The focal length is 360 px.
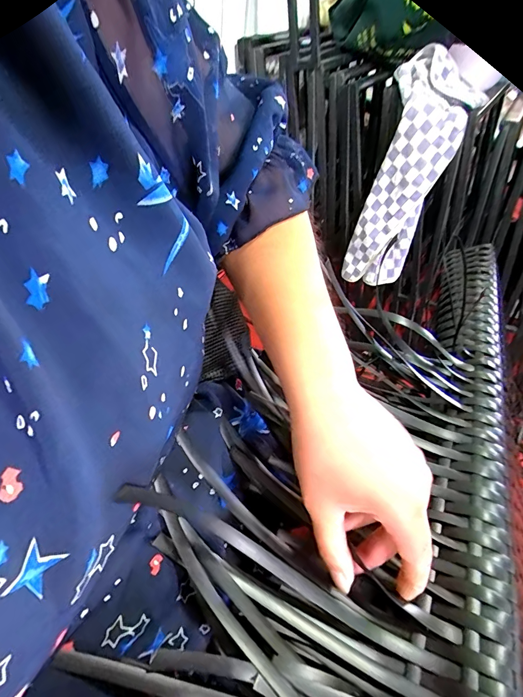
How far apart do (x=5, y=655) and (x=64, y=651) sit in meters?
0.075

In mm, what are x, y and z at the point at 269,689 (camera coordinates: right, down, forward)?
(4, 193, 204)

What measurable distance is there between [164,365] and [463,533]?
243mm

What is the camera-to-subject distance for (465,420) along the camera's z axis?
32.6 cm

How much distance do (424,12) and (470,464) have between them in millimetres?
951

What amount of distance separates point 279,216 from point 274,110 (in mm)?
72

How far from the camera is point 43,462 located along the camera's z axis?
13.7 cm

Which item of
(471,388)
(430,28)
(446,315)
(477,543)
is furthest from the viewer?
(430,28)

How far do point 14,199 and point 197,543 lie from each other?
0.716 feet

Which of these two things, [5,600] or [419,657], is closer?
[5,600]

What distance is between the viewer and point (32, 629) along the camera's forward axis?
132 millimetres

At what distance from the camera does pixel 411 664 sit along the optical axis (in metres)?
0.220

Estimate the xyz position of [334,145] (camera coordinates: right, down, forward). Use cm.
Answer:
(17.3, -48.4, 86.1)

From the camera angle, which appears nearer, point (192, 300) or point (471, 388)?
point (192, 300)

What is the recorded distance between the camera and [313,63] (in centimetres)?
77.5

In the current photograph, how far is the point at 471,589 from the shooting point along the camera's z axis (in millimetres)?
235

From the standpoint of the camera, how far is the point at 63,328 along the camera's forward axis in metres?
0.143

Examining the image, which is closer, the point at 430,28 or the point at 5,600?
the point at 5,600

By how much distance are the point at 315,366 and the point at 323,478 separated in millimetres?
67

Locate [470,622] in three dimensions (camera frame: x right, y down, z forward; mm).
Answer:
(130, 170, 224)

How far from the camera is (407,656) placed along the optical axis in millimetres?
223

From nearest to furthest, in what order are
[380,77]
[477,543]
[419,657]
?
[419,657], [477,543], [380,77]

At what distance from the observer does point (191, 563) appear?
0.228 m
